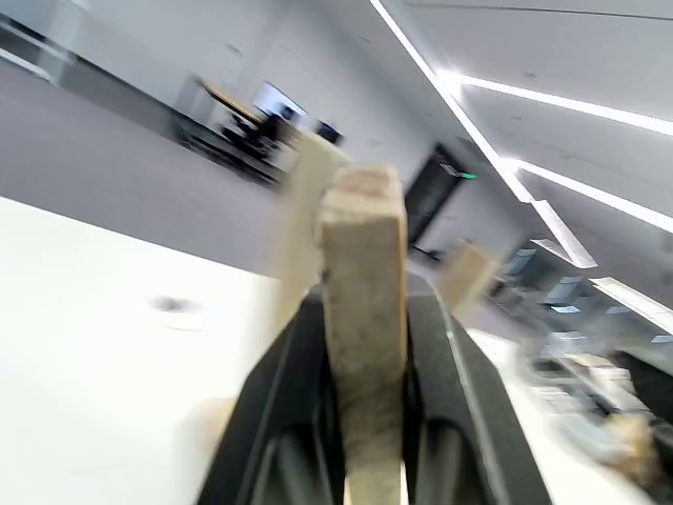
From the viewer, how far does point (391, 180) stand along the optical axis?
0.215 feet

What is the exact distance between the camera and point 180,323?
0.334 m

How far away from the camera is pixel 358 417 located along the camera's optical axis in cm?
6.3

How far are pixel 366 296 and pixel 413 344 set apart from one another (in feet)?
0.046

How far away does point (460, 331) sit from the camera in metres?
0.063

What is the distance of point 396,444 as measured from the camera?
2.63 inches

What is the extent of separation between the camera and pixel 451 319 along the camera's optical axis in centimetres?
6.7

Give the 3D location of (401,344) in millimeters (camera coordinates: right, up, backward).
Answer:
(10, -14, -59)

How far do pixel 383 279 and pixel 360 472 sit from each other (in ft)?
0.151

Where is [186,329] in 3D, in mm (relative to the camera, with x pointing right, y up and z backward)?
(-167, -64, -333)

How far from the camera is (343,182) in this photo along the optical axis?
0.213 feet

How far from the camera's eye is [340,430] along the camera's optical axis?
0.207 ft

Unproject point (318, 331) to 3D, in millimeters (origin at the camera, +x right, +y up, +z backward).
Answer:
(-6, -13, -65)

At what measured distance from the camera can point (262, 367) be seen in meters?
0.061
